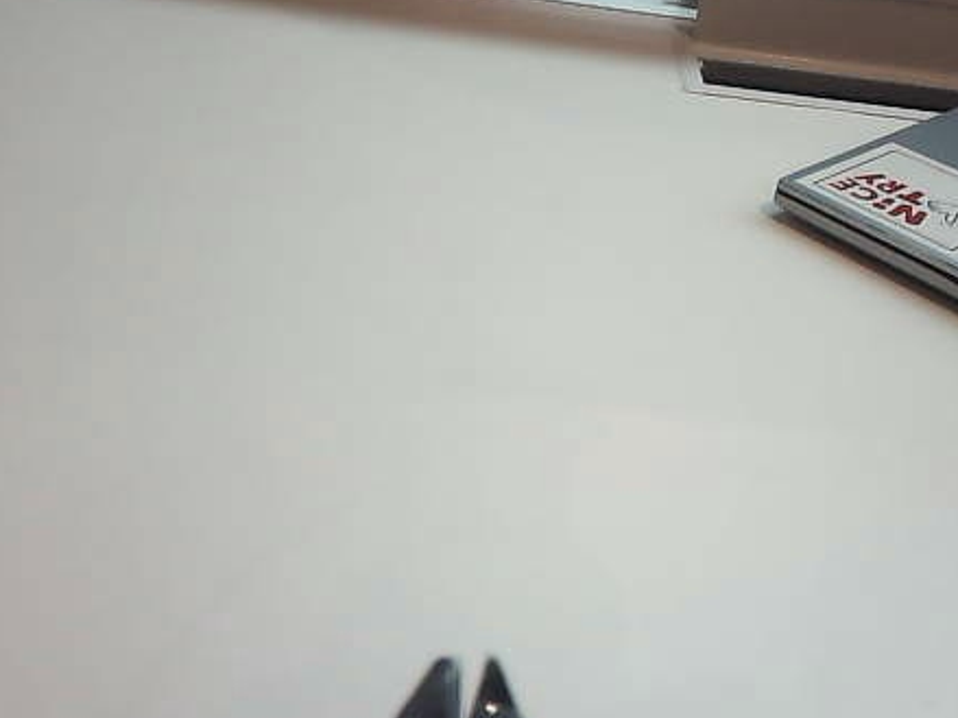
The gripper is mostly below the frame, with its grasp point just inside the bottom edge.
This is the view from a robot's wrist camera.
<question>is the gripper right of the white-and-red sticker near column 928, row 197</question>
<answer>no</answer>
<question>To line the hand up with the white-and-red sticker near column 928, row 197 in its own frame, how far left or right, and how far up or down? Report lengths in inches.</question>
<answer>Go 7.3 inches to the right and 4.4 inches down.</answer>
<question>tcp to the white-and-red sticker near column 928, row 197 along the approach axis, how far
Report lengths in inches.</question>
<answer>About 15.3 inches along the axis.</answer>
